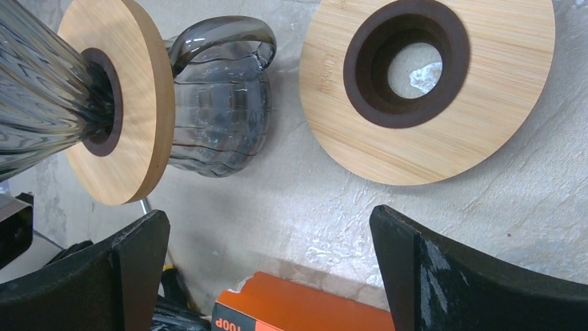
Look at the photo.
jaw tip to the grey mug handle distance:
5 in
